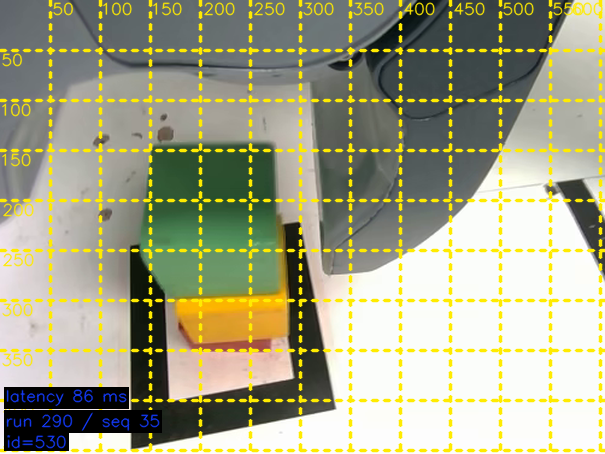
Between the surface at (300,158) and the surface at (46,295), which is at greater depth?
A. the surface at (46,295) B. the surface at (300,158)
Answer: B
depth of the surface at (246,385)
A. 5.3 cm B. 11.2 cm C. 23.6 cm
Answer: C
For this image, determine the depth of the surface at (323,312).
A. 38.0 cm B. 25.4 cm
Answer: B
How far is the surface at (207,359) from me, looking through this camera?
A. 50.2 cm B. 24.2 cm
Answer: B
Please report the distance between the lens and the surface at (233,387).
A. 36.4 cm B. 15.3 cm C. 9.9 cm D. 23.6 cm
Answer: D
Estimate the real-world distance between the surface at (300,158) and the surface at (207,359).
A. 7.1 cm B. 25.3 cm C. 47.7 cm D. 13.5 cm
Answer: D
